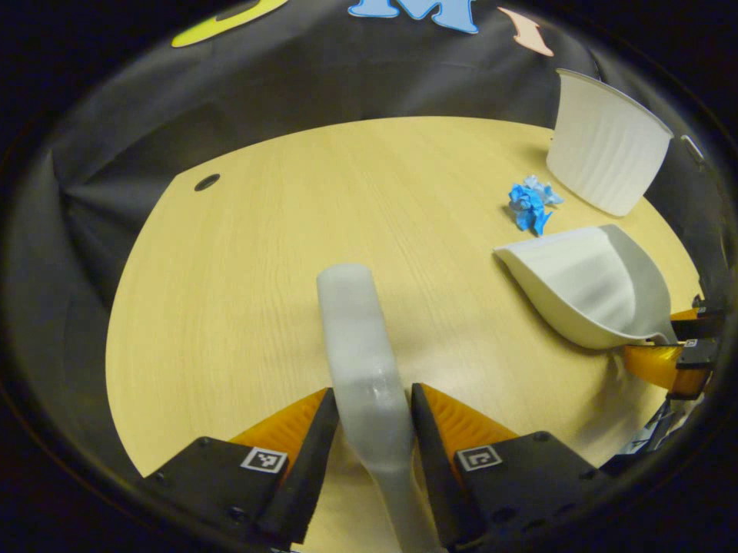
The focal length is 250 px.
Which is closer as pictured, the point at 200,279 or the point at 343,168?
the point at 200,279

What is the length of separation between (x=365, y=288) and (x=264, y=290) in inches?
4.61

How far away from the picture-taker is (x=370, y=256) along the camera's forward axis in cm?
23.1

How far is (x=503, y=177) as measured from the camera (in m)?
0.31

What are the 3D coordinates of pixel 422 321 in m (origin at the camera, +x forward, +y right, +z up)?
(0.190, 0.043, -0.041)

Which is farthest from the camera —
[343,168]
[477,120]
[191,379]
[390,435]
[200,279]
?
[477,120]

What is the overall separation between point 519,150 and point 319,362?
556 millimetres

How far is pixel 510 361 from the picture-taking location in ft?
0.53

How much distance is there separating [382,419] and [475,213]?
0.862 feet

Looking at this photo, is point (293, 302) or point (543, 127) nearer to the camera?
point (293, 302)

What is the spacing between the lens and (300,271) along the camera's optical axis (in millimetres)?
223

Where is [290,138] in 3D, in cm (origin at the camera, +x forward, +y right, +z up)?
(44.2, -17.4, 34.8)

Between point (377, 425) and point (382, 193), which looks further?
point (382, 193)

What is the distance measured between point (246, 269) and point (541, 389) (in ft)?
0.99

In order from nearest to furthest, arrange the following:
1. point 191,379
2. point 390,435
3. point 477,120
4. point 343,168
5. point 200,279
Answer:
point 390,435 < point 191,379 < point 200,279 < point 343,168 < point 477,120

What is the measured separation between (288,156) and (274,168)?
0.166 ft

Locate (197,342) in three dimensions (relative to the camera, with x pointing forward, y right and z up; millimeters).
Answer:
(181, -162, -70)

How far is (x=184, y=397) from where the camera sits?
0.482 ft

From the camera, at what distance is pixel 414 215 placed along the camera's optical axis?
0.863ft

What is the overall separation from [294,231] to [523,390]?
282mm

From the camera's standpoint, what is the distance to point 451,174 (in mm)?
313

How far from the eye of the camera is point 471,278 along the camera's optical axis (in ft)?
0.69

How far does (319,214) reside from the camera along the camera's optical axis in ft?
0.88
